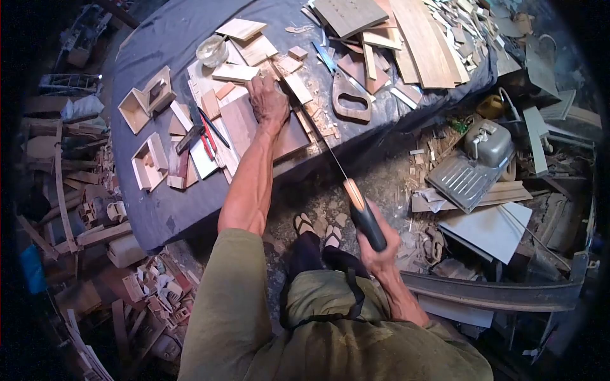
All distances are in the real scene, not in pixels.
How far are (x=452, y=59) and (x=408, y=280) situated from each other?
4.351ft

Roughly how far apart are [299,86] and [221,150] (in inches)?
9.58

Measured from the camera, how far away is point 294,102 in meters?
0.42

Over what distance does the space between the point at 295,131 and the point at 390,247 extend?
307 millimetres

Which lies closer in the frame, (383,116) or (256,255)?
(256,255)

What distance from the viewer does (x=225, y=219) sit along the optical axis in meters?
0.24

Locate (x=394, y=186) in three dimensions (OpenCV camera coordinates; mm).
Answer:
(563, -15, 1257)

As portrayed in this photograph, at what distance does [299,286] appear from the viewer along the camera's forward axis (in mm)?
528

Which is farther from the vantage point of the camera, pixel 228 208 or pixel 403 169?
pixel 403 169

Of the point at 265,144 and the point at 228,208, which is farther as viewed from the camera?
the point at 265,144

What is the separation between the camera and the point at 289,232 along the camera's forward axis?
127.3 centimetres

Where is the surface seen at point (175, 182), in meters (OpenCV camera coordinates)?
(-0.377, -0.018, 0.442)

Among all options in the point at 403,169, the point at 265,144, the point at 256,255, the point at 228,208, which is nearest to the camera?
the point at 256,255

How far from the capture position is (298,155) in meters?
0.47

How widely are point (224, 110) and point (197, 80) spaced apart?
0.17 m

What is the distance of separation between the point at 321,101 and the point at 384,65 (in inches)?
8.67

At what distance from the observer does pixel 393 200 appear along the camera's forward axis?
125.9 cm

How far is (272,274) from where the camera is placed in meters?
1.28

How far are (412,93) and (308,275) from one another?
0.63m

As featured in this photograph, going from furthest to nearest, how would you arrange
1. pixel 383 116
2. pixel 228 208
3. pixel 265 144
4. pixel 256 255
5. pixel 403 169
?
pixel 403 169 > pixel 383 116 > pixel 265 144 > pixel 228 208 > pixel 256 255

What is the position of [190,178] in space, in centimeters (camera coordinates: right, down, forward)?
(-32.9, -3.0, 45.7)

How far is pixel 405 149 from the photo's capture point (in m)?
1.23

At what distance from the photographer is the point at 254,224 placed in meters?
0.27
